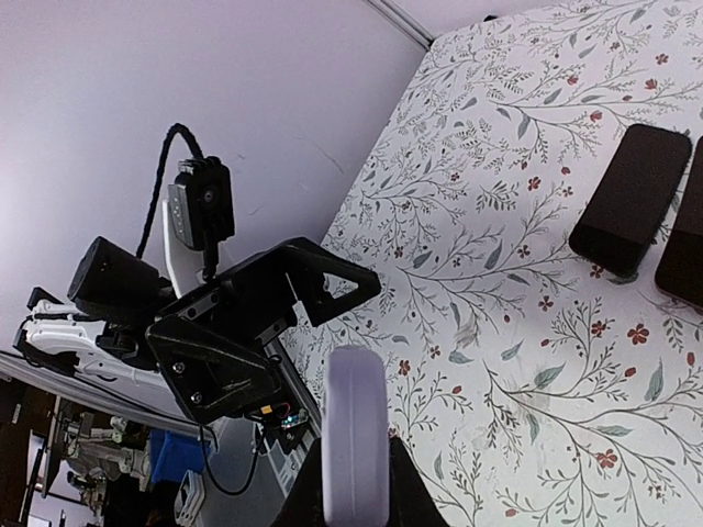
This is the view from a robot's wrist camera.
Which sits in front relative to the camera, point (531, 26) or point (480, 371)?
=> point (480, 371)
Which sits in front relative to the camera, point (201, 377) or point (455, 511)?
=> point (201, 377)
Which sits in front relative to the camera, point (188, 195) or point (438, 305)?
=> point (188, 195)
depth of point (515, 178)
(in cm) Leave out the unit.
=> 38.6
